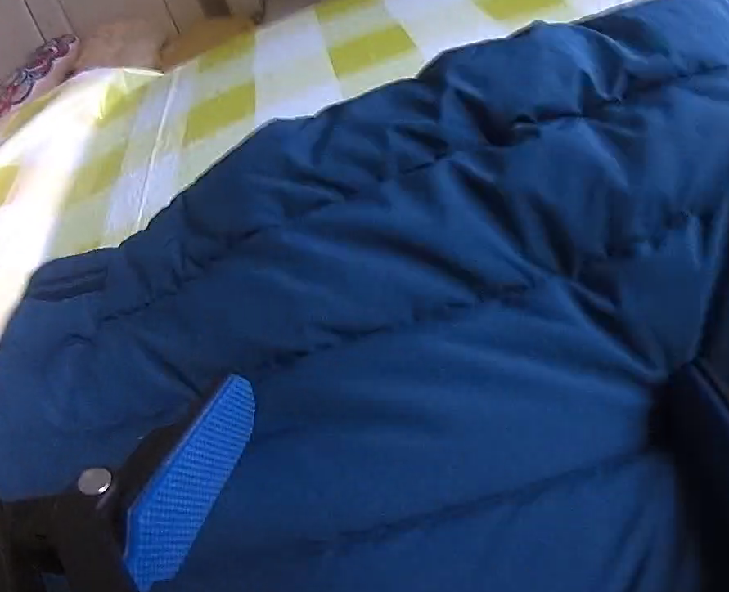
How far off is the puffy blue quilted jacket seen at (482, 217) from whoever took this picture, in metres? About 0.132 m from the camera.
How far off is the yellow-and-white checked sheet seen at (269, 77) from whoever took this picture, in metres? About 0.365 m from the camera.
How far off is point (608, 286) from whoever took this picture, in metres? About 0.118 m from the camera.
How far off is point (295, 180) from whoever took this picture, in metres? About 0.161 m from the camera.
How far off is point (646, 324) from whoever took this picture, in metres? About 0.112 m from the camera.
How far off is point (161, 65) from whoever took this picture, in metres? About 0.898 m from the camera.
